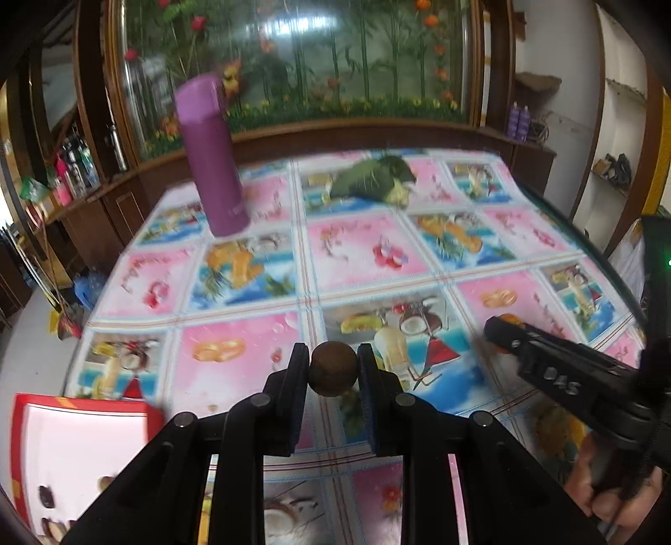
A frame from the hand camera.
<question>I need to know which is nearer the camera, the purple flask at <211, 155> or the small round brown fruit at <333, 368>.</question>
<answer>The small round brown fruit</answer>
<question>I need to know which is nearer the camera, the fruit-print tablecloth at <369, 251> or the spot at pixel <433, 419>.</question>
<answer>The spot at pixel <433, 419></answer>
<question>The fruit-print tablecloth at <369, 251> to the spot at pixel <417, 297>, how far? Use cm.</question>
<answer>8.6 centimetres</answer>
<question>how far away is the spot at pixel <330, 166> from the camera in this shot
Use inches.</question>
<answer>17.7 inches</answer>
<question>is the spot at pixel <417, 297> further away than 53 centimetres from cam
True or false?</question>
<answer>False</answer>
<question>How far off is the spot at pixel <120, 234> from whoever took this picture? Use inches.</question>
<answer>40.3 inches</answer>
